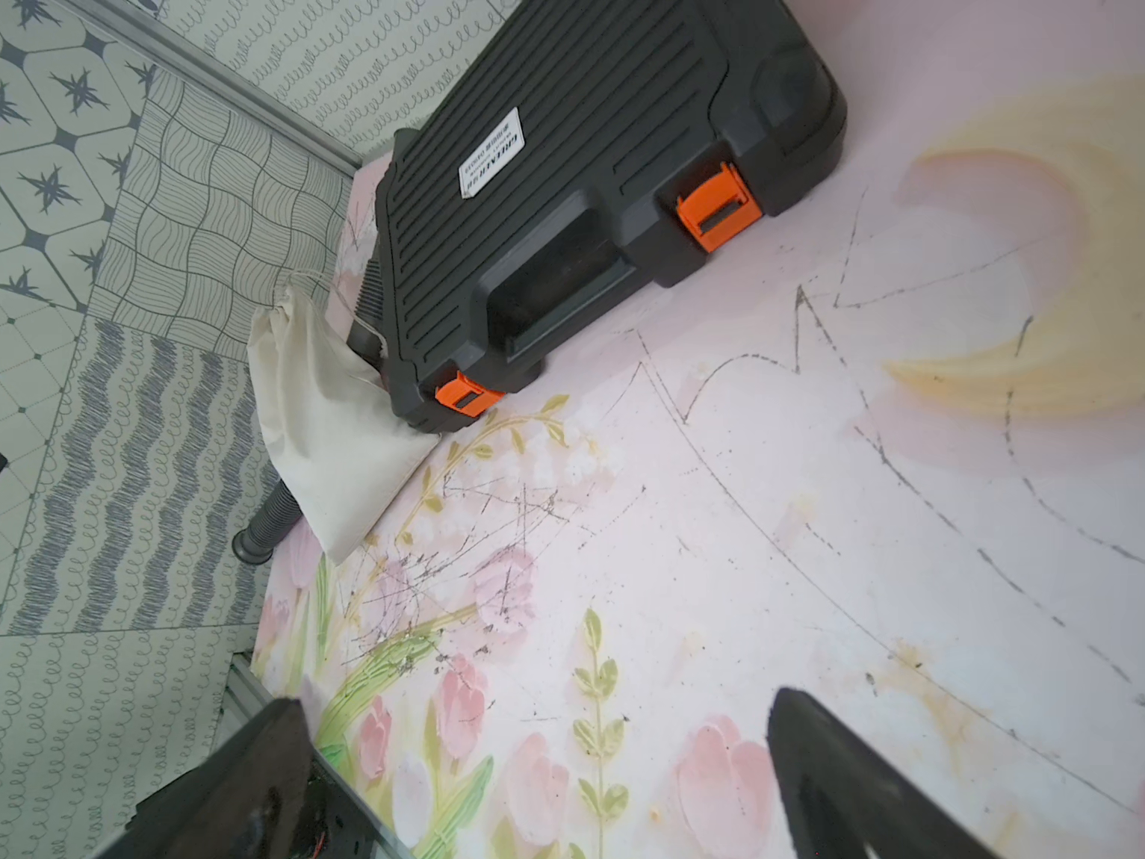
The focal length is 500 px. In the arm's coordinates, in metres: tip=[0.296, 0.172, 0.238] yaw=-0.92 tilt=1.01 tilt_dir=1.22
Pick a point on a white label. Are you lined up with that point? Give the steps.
White label: pixel (503, 144)
Spot straight below the gripper: (820, 662)
Error right in the image ≈ -0.150 m
Error up in the image ≈ 0.351 m
Image right, in the arm's axes = (cos(yaw), sin(yaw)) = (cos(-0.92), sin(-0.92)) = (0.606, -0.796)
Image up, in the arm's axes = (-sin(yaw), cos(yaw)) = (0.796, 0.606)
Move = error right × image right + error up × image up = -0.150 × (0.606, -0.796) + 0.351 × (0.796, 0.606) = (0.188, 0.332) m
Goal = tip + move = (0.296, 0.172) + (0.188, 0.332) = (0.484, 0.504) m
Length of the move = √(0.188² + 0.332²) = 0.382 m
Lined up (within 0.02 m)? 0.382 ≥ 0.02, so no
